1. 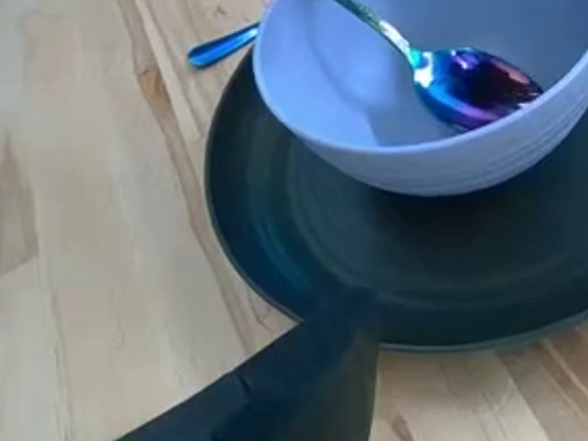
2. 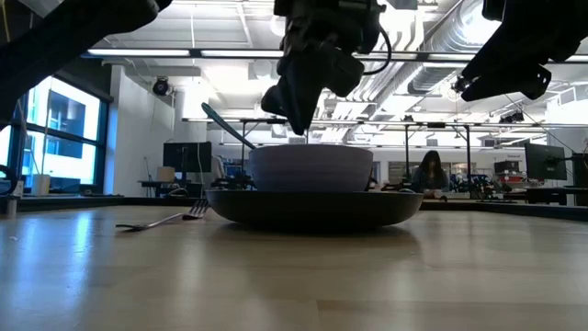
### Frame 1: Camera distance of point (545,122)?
roughly 22.7 centimeters

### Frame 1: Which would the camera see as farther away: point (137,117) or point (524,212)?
point (137,117)

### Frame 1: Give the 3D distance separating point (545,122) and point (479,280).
roughly 7.9 centimeters

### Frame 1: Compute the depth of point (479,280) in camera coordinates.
roughly 27.6 centimeters

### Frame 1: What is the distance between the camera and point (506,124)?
roughly 21.6 centimeters

